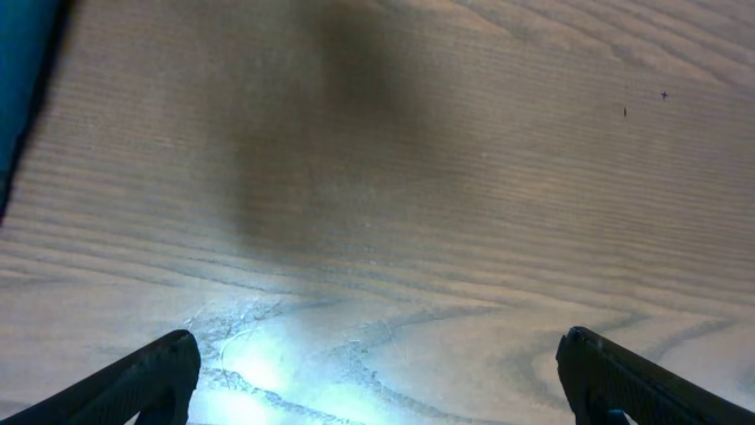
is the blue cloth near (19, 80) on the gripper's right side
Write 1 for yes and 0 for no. 0
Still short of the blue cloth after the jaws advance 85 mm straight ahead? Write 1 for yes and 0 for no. 1
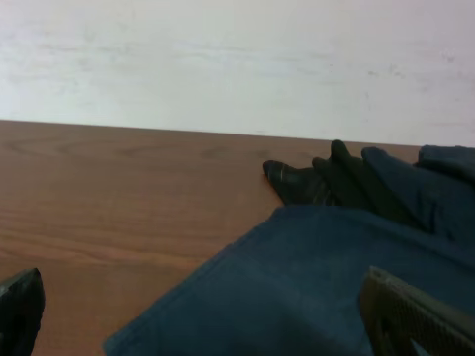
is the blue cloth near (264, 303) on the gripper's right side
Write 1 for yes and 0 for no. 1
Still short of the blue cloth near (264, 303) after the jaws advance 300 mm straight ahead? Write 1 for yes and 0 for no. 0
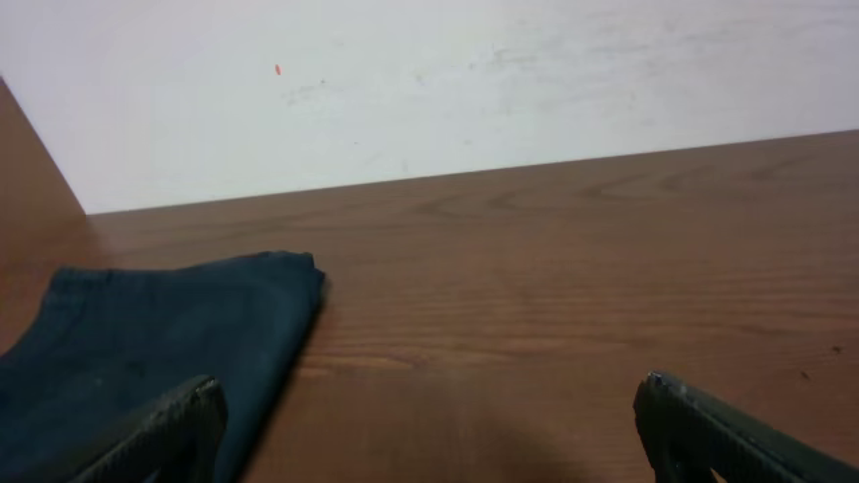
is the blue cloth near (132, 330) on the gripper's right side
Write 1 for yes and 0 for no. 0
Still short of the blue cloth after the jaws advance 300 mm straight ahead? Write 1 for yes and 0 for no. 0
